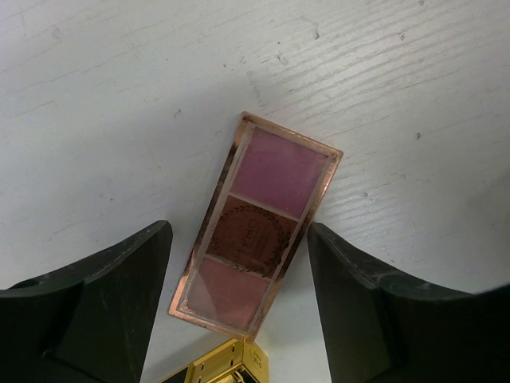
**Question:** Need the left-right offset of the gold-and-black bar at (219, 368) wrt the fingertips. A rough figure will do.
**Answer:** 0.01 m to the left

**Question:** Operator check: the flat rose-gold eyeshadow palette at (259, 224) left or right of TCP?
[A] left
[B] right
**Answer:** [B]

